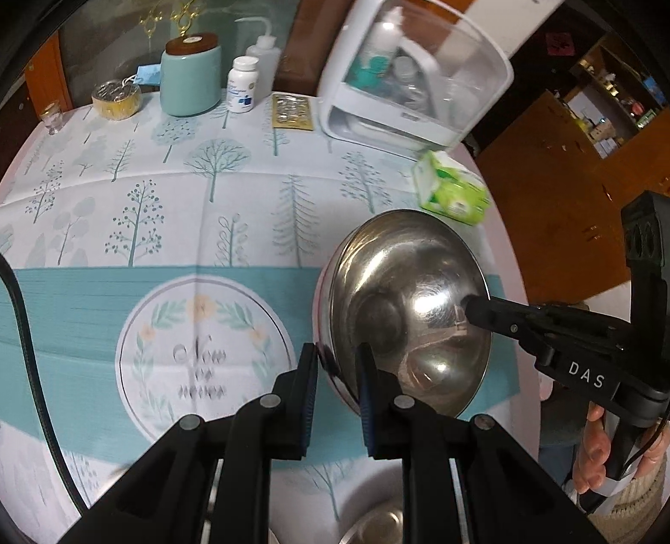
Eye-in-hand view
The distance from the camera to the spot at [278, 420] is 0.069 m.
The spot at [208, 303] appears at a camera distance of 0.257 m.
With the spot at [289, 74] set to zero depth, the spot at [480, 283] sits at -0.288 m.
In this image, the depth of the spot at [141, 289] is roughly 0.235 m.
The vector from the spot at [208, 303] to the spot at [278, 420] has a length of 0.223 m.
